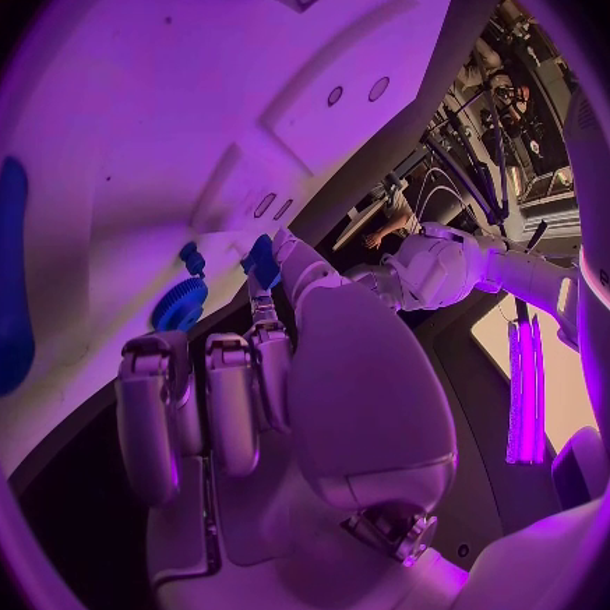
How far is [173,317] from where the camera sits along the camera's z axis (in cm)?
14.4

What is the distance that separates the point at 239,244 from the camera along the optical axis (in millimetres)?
179

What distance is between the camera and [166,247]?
9.8 centimetres

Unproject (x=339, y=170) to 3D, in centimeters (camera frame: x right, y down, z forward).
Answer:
(4.7, -14.6, 22.9)

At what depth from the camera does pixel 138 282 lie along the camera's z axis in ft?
0.308

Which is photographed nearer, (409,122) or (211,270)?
(211,270)

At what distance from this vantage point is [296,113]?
0.085 metres

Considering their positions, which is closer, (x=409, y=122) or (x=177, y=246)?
(x=177, y=246)

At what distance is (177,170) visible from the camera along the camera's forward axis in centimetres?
6.6

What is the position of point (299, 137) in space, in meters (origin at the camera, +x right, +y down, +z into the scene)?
(-0.004, -0.087, 0.104)

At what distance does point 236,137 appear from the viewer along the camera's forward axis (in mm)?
78

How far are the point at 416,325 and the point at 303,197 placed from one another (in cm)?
286.9

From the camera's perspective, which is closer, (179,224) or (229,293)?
(179,224)

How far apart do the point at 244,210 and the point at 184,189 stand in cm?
5.5

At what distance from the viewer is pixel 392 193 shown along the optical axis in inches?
49.64

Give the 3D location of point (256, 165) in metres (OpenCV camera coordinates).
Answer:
(-0.029, -0.067, 0.100)

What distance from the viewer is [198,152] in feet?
0.222

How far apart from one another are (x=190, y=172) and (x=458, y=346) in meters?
2.576

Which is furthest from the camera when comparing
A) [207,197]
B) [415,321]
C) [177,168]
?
[415,321]

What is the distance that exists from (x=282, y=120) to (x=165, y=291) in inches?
5.13

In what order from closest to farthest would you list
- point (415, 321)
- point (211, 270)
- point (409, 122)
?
point (211, 270) < point (409, 122) < point (415, 321)

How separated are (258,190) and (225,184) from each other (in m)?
0.035
